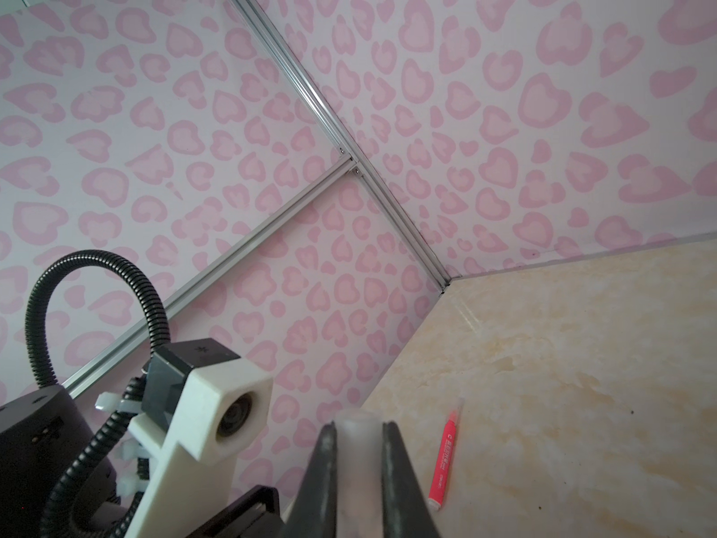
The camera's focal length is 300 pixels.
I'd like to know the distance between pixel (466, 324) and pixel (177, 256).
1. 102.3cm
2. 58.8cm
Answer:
2.
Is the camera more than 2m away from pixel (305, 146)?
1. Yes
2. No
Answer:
2.
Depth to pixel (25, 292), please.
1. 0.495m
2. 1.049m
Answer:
1.
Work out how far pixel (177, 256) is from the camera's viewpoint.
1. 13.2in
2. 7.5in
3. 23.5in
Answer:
3.
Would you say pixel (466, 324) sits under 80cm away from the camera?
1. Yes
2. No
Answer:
1.
